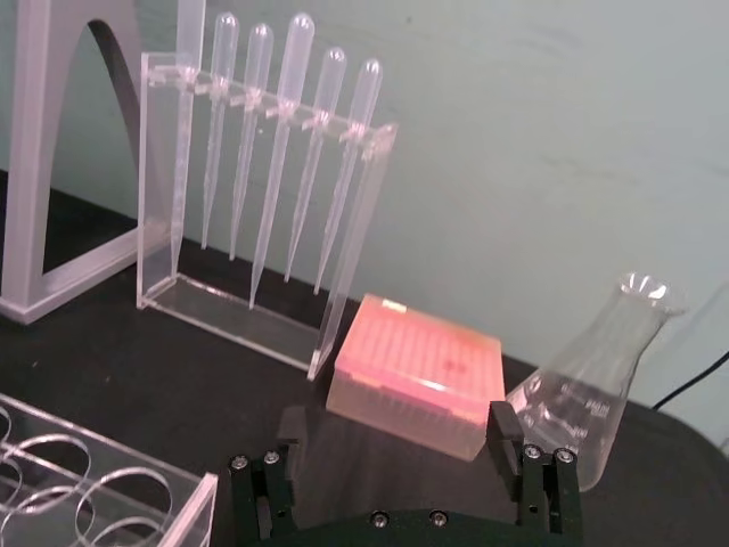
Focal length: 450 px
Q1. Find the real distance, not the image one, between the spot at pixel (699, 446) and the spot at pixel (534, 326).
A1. approximately 36.1 cm

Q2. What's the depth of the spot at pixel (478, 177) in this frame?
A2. approximately 65.2 cm

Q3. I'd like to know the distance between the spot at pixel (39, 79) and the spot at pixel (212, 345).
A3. approximately 20.0 cm

